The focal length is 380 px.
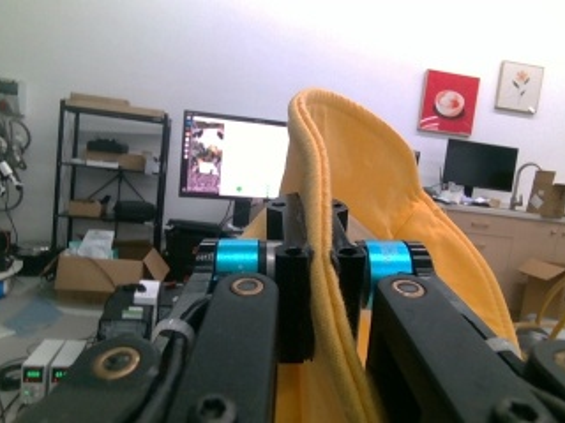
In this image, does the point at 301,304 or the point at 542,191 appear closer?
the point at 301,304

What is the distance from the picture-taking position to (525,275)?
2.938 m

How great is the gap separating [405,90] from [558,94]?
147.8 cm

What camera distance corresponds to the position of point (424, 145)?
132.54 inches

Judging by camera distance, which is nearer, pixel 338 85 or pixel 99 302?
pixel 99 302

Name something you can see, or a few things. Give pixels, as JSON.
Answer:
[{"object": "orange brim", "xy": [316, 217]}]

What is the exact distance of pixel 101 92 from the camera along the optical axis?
281.9cm

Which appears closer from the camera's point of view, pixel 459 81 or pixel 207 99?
pixel 207 99

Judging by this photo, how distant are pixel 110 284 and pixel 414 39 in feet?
9.865

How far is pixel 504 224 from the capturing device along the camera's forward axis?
2.900 m

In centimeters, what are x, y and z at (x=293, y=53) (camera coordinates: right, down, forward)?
(8.8, -125.9, 305.4)

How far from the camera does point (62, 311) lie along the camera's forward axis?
2.112 m

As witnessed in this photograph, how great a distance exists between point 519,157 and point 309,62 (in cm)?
209.2

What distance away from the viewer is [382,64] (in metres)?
3.207

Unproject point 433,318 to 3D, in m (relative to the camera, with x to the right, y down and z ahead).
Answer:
(0.025, 0.018, 0.065)

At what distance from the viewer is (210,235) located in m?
2.687

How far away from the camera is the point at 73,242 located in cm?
242.3

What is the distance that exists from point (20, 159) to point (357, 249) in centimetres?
300.0
